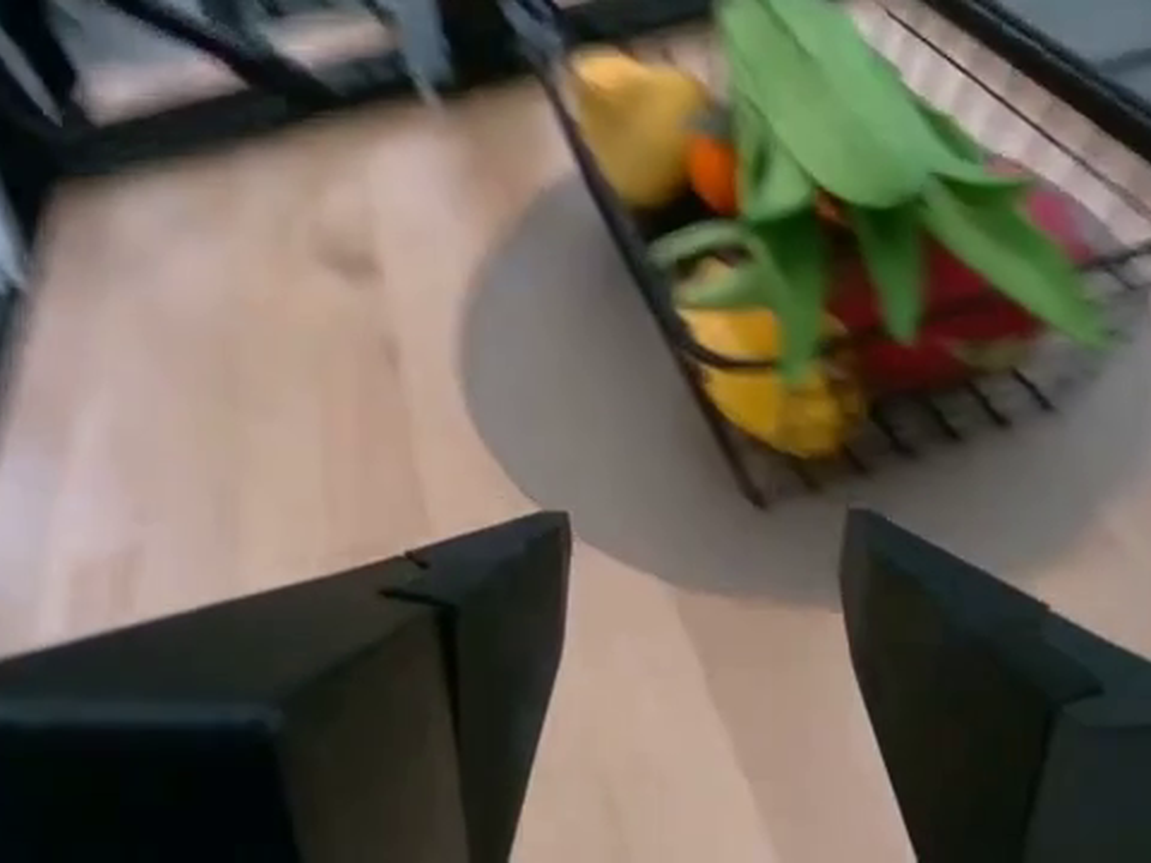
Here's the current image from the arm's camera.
Input: distance camera the yellow fruit at pixel 643,99
Tell me briefly.
Output: 393 mm or so.
Input: I want to know how far the green leaf at pixel 984,231 is from the camera. Tell me briefly.
Output: Depth: 252 mm.
Input: open gripper how much for the yellow fruit at pixel 643,99? Tell me briefly.
Output: Around 59 mm, I'd say.
Input: What is the distance between the green leaf at pixel 984,231 and the yellow fruit at pixel 643,99, measured point to point? Tell me briefly.
Output: Somewhere around 204 mm.
